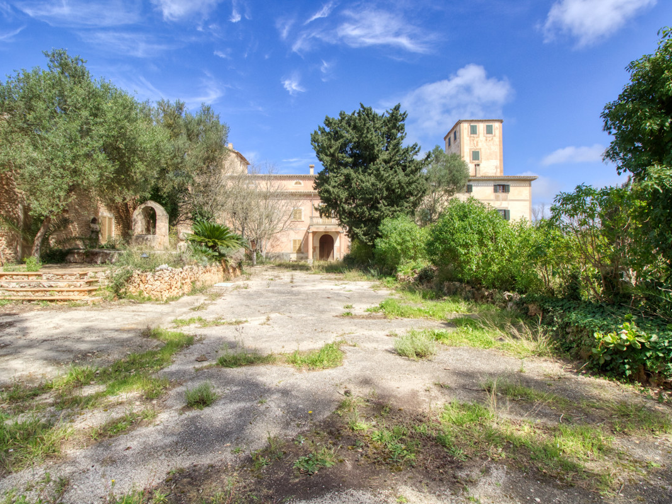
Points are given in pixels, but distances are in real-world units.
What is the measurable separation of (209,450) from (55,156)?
11808mm

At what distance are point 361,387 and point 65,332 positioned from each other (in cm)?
502

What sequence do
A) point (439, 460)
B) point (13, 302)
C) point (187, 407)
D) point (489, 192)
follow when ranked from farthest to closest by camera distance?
point (489, 192) > point (13, 302) > point (187, 407) > point (439, 460)

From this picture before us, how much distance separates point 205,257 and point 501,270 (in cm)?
944

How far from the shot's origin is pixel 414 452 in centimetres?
243

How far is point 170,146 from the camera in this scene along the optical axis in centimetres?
1546

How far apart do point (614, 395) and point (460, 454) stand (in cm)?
201

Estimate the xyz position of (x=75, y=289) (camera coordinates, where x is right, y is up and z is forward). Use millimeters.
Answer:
(-5972, -853, 8071)

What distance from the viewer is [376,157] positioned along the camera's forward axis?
19031mm

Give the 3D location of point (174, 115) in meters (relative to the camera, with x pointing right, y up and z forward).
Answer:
(-9.15, 7.78, 19.94)

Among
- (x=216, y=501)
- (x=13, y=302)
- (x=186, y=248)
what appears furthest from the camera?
(x=186, y=248)

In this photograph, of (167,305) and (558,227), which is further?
(167,305)

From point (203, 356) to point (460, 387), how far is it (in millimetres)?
3118

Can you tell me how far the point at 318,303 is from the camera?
8.97 m

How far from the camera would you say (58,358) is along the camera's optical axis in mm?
4386

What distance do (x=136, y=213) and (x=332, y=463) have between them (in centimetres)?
1688

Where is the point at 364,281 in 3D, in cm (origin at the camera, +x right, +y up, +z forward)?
(126, -127, 1490)

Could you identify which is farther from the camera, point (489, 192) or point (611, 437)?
point (489, 192)

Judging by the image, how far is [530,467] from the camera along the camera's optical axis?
2258 mm

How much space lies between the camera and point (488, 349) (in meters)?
4.84

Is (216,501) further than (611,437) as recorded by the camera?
No

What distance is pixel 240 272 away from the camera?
16843 millimetres

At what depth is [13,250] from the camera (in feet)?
39.4
